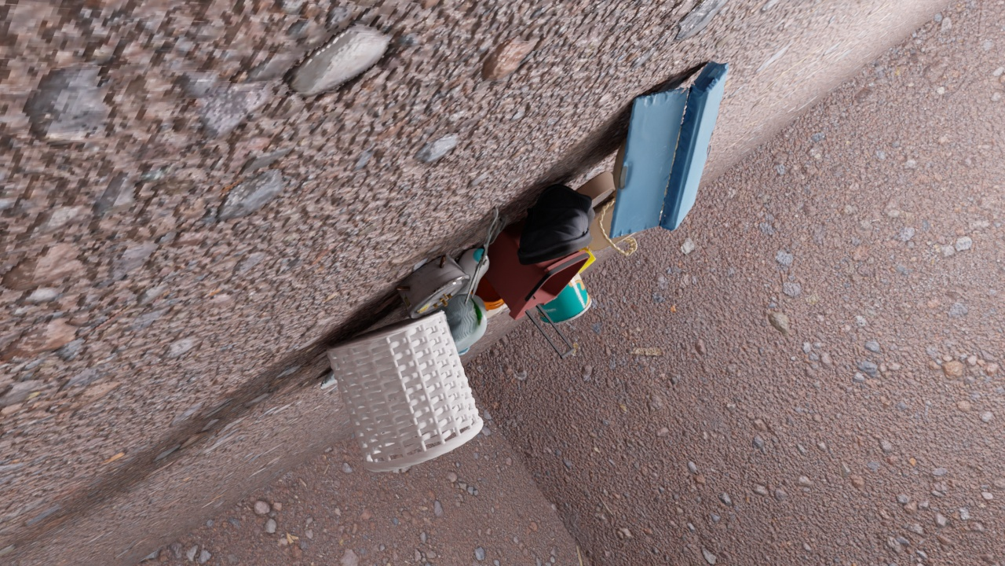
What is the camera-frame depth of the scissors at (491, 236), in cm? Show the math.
Opposite edges: (496, 207), (494, 310)
Actual span across the view ≈ 14.3 cm
Span in the image = sqrt((496 - 494)^2 + (310 - 207)^2) = 103 px
Focal length ≈ 720 px
Distance from the camera = focal length * actual span / span in the image = 720 * 14.3 / 103 = 100.0 cm
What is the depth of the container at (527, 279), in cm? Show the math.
Opposite edges: (523, 219), (564, 356)
Actual span across the view ≈ 22.8 cm
Span in the image = sqrt((564 - 523)^2 + (356 - 219)^2) = 143 px
Distance from the camera = focal length * actual span / span in the image = 720 * 22.8 / 143 = 114.8 cm
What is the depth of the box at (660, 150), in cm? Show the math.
Opposite edges: (709, 62), (667, 230)
Actual span across the view ≈ 23.6 cm
Span in the image = sqrt((709 - 667)^2 + (230 - 62)^2) = 173 px
Distance from the camera = focal length * actual span / span in the image = 720 * 23.6 / 173 = 98.2 cm
